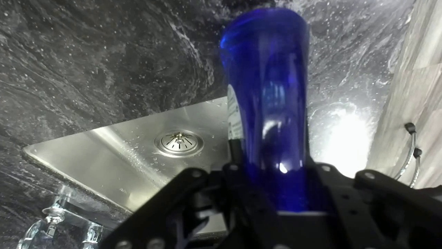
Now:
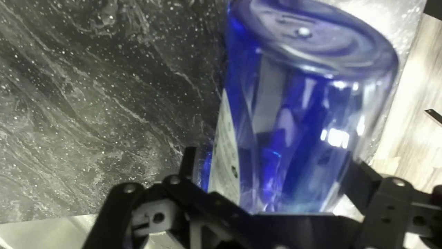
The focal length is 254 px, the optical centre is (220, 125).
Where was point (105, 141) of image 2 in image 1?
[104, 32]
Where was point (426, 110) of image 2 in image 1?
out of view
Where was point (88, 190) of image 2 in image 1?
[104, 96]
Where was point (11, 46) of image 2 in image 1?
out of view
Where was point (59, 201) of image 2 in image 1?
[80, 112]
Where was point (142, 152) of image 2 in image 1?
[145, 41]
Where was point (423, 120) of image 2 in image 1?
out of view
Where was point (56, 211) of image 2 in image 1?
[81, 124]
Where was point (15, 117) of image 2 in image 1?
[5, 13]
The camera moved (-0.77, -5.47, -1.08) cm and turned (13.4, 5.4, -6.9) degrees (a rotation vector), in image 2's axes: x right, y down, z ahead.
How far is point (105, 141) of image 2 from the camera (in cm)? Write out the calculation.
Same point in image 1: (104, 32)
Lens distortion: small
Without the rotation = (104, 32) rotated by (-13.4, -5.4, 6.9) degrees = (91, 78)
Parallax in y = 78 − 141 = -63 px
Pixels from centre = 78 − 125 = -47 px
Depth = (focal length × move down − pixels from centre × move ahead) ÷ parallax = (254 × (-5.47) − (-47) × (-1.08)) ÷ (-63) = (-1389.38 − 50.76) ÷ (-63) = -1440.14 ÷ (-63) = 22.9 cm
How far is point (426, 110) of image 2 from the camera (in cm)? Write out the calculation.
Same point in image 1: out of view, so can't triangulate
Estimated depth ≈ 126.7 cm
